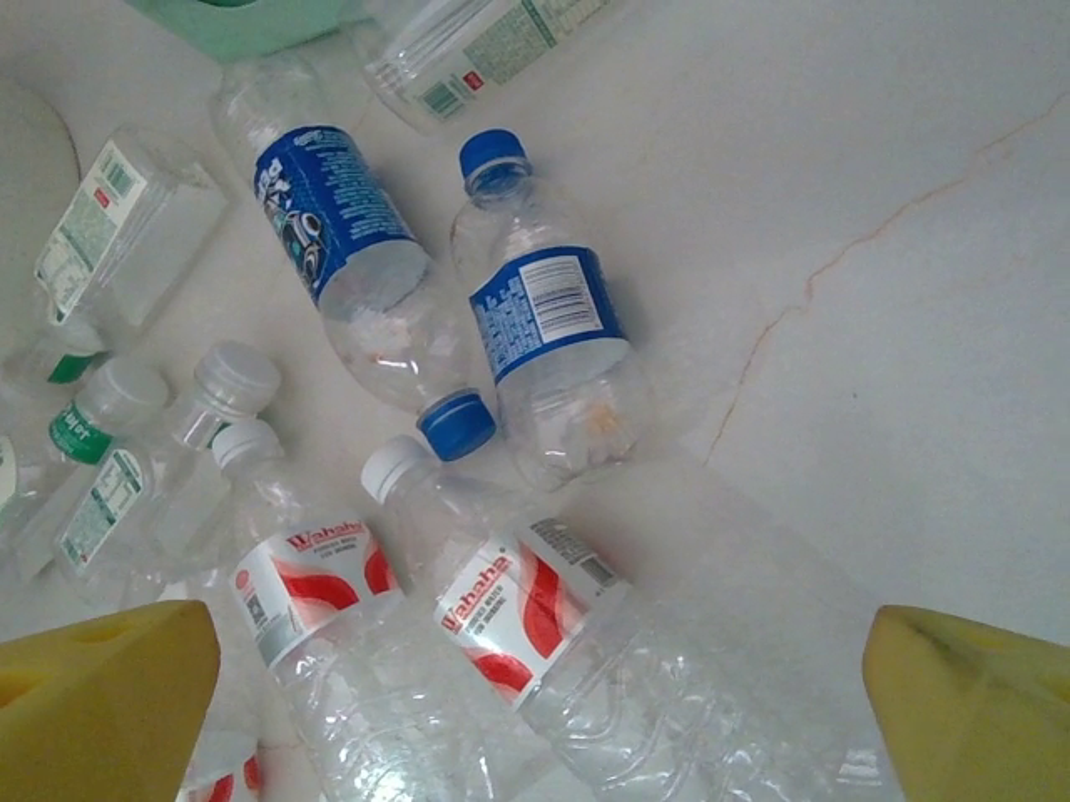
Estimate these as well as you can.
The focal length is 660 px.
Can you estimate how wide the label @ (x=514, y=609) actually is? 0.061 m
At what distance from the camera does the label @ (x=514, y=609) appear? 0.242 m
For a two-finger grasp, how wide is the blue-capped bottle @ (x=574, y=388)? 0.054 m
